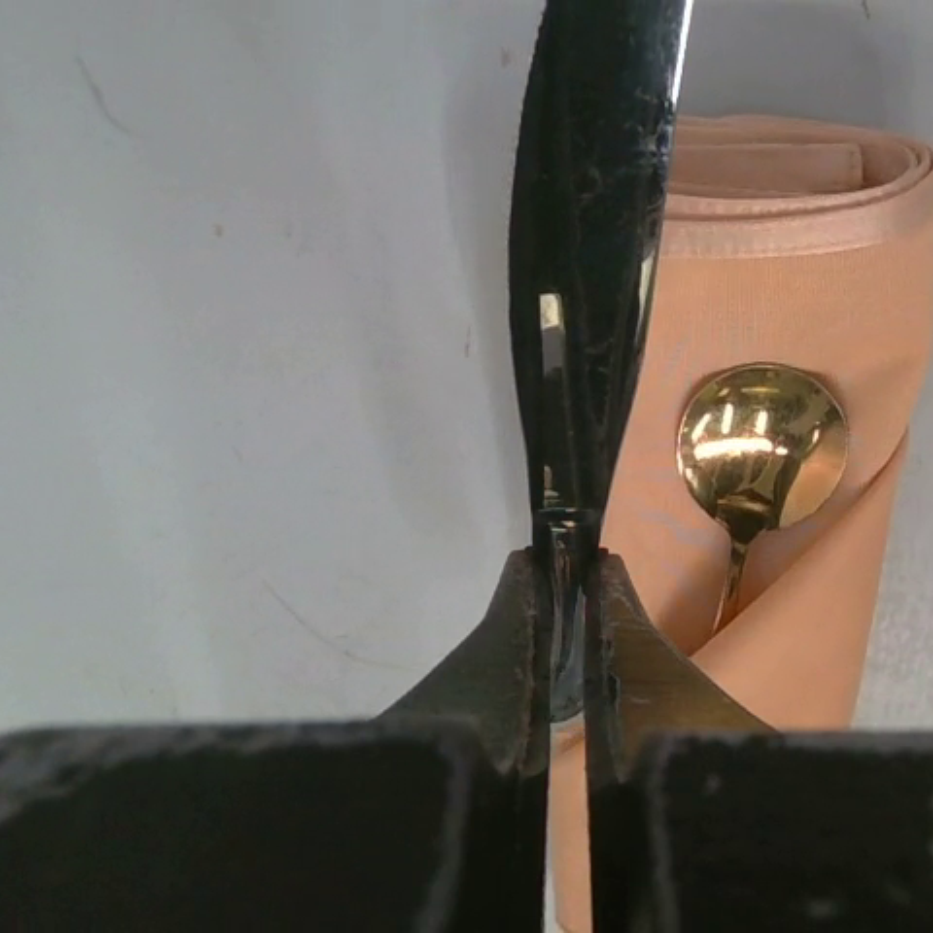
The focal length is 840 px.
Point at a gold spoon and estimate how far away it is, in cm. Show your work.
Pixel: (762, 426)
Endpoints: (678, 434), (790, 524)
Span in the image = sqrt((790 - 678)^2 + (524 - 434)^2) = 144 px
True span: about 3.5 cm
Depth = focal length * true span / span in the image = 840 * 3.5 / 144 = 20.4 cm
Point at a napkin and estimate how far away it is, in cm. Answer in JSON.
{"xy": [797, 261], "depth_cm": 17.1}
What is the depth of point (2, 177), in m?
0.214
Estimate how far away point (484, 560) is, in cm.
24.4
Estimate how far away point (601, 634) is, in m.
0.101
